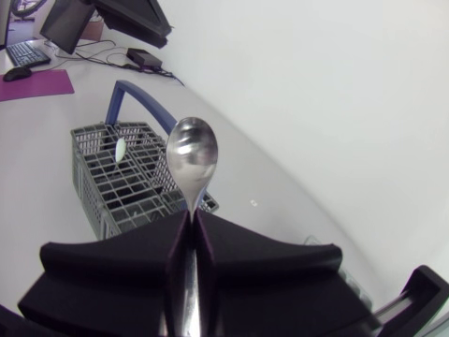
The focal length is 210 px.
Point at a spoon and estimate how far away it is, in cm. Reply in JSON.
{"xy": [191, 150], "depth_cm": 10.4}
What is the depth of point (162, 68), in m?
1.082
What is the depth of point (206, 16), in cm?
86.0
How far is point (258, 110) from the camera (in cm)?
77.4
